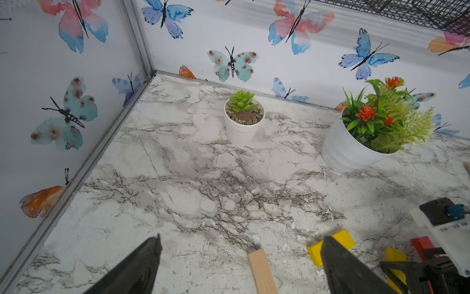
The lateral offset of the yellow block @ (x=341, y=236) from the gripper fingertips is 20.3 cm to the right.
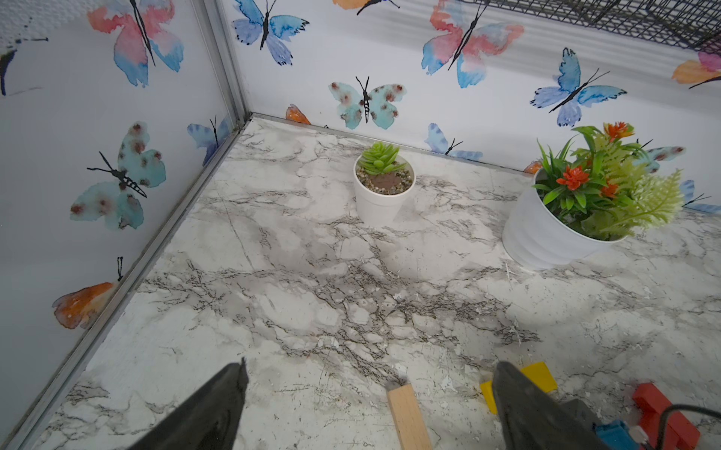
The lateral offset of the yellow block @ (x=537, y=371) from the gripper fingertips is 21.6 cm to the right.
